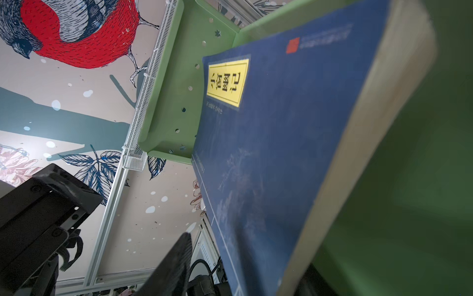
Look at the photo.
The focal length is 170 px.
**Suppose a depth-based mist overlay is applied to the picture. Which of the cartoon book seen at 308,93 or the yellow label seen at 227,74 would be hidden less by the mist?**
The cartoon book

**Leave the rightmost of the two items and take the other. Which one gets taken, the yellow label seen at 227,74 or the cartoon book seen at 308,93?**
The yellow label

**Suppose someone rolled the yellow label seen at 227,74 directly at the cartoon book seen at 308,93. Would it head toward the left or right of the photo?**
Right

